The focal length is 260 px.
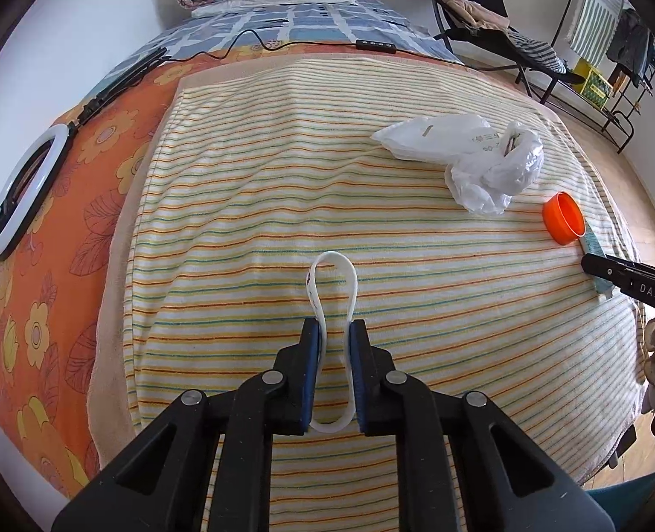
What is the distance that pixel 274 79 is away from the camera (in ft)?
0.72

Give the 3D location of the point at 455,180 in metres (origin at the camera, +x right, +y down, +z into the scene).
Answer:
(0.078, -0.052, 0.142)

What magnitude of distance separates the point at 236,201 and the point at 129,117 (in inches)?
10.75

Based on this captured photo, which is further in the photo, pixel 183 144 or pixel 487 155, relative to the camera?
pixel 183 144

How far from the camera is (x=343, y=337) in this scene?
0.429 ft

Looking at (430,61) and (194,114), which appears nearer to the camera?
(194,114)

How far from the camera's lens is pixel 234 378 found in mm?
118

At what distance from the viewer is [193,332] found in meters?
0.13

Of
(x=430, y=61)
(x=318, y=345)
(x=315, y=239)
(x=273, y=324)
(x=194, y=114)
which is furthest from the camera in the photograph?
(x=430, y=61)

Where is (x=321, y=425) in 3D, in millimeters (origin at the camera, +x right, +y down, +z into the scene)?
(-3, 78, 112)

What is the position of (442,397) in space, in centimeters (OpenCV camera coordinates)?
(3.7, 4.3, 7.2)

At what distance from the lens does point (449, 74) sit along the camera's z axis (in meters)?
0.26

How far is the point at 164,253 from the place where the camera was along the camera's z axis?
144 millimetres

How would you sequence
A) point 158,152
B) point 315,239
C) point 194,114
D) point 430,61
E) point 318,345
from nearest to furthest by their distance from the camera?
point 318,345, point 315,239, point 158,152, point 194,114, point 430,61

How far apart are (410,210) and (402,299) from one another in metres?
0.06

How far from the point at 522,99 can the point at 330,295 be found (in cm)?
44.6

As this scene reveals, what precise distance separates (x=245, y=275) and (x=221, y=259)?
0.02 m

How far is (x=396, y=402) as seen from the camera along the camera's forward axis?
70mm

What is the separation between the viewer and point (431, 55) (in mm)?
395

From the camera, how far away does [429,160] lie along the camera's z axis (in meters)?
0.17

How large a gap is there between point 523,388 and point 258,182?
0.22 m

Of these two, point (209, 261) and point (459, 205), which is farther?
point (459, 205)

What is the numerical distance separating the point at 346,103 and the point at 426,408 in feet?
0.78
